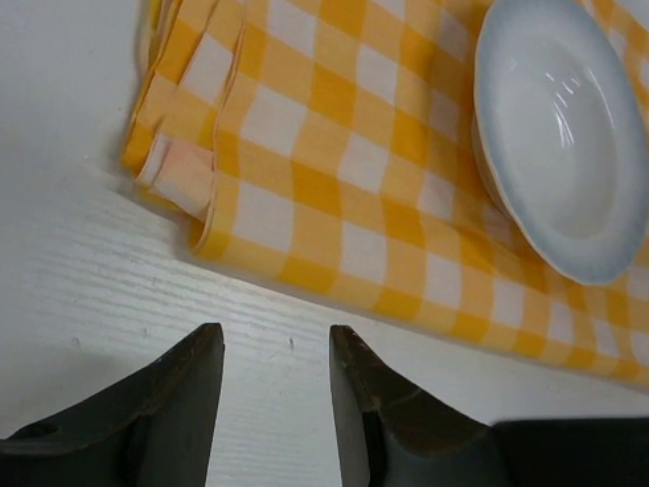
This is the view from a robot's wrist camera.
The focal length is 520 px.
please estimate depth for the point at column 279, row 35 9 inches
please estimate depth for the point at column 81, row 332 7 inches
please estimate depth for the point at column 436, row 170 11 inches
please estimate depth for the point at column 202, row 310 8 inches
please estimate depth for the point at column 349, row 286 9 inches
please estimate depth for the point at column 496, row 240 12 inches
